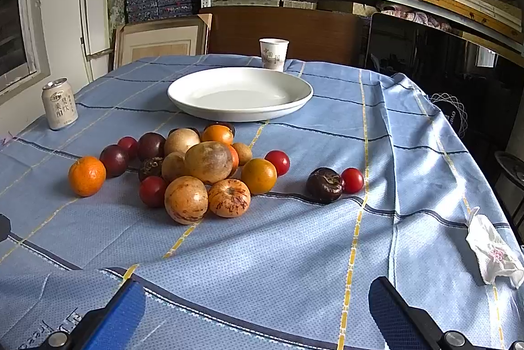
Query: Would a person facing the camera see the paper cup to the right of the crumpled tissue?
(a) no
(b) yes
Result: b
Query: Turning the picture a quarter turn clockwise, is the crumpled tissue then below or above the paper cup?
(a) above
(b) below
Result: b
Query: If a portrait-mode effect kept the foreground crisp and blurred the background, which of the dark wrinkled fruit seen at (325,185) or the paper cup would end up sharper?
(a) the dark wrinkled fruit
(b) the paper cup
Result: a
Query: At a constant speed, which of the dark wrinkled fruit seen at (325,185) or the paper cup would the camera reach later if heading straight for it?
(a) the dark wrinkled fruit
(b) the paper cup
Result: b
